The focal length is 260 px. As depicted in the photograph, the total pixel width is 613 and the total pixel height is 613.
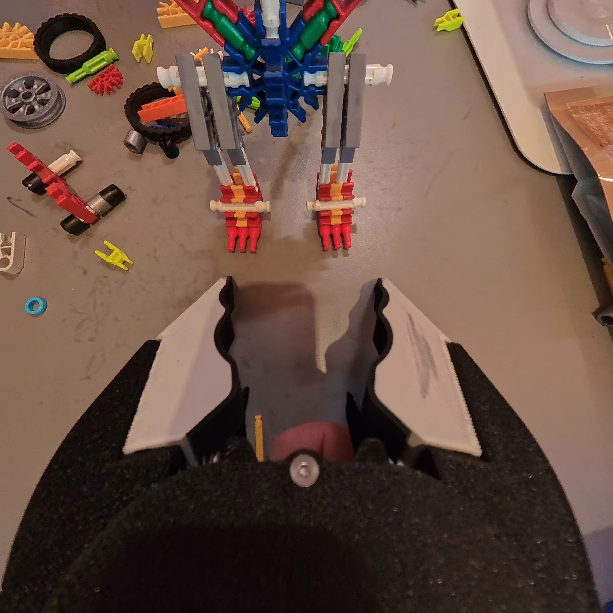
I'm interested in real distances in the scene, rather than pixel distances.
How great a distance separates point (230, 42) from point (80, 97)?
16.6 centimetres

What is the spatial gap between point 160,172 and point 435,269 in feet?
0.601

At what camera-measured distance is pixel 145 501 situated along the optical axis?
0.047 m

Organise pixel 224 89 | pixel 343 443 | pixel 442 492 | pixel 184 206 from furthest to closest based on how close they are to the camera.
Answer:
1. pixel 184 206
2. pixel 343 443
3. pixel 224 89
4. pixel 442 492

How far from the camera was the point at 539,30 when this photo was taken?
0.177 m

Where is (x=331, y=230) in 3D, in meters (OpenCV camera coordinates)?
(0.015, -0.045, 0.152)

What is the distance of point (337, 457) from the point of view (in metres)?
0.134

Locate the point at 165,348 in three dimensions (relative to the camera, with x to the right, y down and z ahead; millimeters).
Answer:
(-47, 14, 86)

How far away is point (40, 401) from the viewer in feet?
0.452

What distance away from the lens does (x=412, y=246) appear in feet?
0.514

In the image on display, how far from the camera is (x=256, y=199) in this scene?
5.63 inches

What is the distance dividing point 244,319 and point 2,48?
25.0cm

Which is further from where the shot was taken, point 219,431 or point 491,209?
point 491,209

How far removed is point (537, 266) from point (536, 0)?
19.7 centimetres

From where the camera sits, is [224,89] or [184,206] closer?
[224,89]

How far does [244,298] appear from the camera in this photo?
0.493 feet

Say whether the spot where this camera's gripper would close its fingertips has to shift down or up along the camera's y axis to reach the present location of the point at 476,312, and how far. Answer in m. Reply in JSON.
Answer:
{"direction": "down", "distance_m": 0.018}

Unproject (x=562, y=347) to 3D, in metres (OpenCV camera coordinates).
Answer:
(0.144, 0.023, 0.145)

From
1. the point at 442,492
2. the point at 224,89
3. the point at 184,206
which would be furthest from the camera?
the point at 184,206

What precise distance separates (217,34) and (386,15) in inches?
7.41

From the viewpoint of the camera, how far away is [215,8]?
78mm

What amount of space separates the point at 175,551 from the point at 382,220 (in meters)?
0.165

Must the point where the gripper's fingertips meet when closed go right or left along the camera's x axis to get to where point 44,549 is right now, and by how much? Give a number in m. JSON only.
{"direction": "left", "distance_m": 0.045}

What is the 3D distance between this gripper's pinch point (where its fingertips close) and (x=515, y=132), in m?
0.169

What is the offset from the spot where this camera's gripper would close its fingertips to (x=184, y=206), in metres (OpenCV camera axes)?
(-0.077, -0.048, 0.009)

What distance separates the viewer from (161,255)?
0.155 meters
